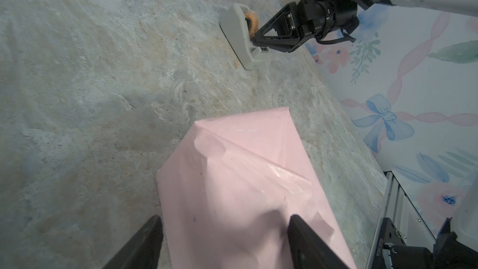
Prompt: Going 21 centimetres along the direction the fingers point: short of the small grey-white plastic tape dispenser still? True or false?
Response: true

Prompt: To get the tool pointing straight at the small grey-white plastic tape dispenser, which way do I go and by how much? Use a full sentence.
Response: For the TCP to aim directly at the small grey-white plastic tape dispenser, the required in-plane correction is 3 centimetres to the right and 8 centimetres up.

